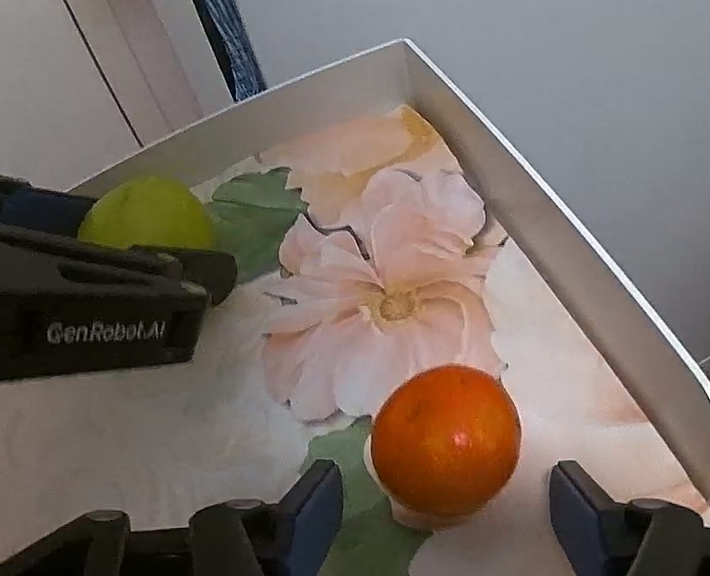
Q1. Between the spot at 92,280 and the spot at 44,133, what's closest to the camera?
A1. the spot at 92,280

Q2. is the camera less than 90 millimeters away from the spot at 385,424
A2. nope

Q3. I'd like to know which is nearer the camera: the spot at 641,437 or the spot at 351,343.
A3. the spot at 641,437

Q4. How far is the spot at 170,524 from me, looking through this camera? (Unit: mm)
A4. about 182 millimeters

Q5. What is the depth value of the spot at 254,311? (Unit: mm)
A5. about 226 millimeters

